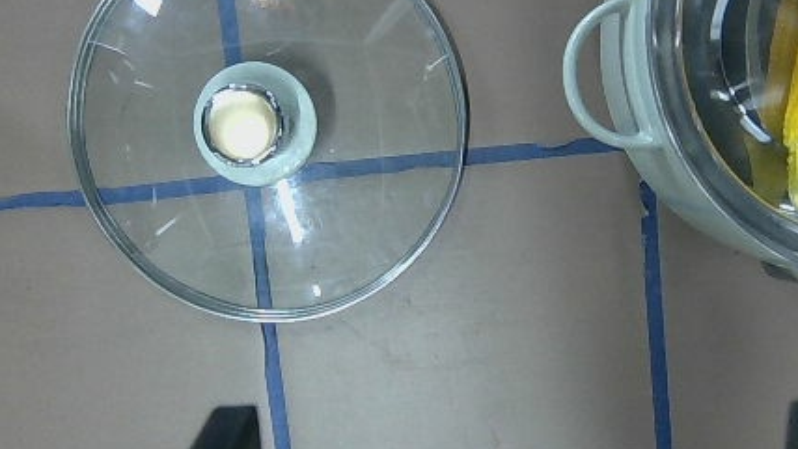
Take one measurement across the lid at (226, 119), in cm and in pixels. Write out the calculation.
True span: about 23.9 cm
Edge pixels: (69, 119), (467, 119)
Apparent span = 467 - 69 = 398 px
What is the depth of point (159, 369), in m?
0.545
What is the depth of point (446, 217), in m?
0.531
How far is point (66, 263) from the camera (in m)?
0.536
